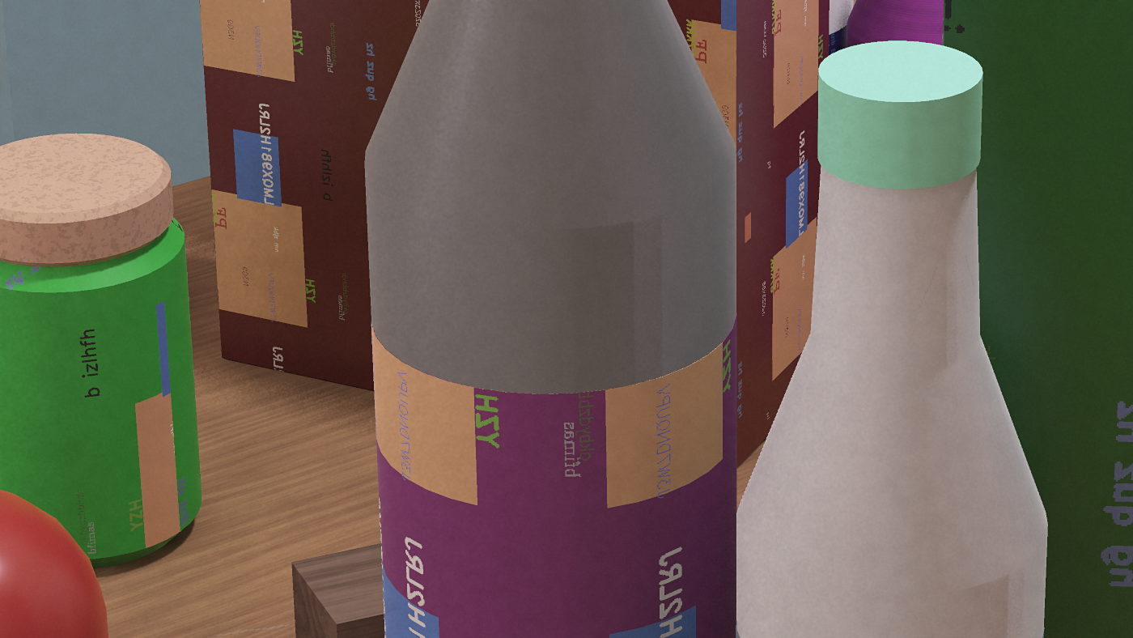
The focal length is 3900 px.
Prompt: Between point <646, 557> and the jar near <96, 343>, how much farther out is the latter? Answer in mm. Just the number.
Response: 193

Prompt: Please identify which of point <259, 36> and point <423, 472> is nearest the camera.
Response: point <423, 472>

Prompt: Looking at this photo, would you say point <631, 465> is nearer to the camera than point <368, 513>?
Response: Yes.

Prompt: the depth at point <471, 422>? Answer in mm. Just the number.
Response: 786

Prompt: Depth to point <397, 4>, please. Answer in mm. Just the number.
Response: 1059

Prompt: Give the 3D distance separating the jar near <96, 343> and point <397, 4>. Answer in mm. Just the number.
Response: 135

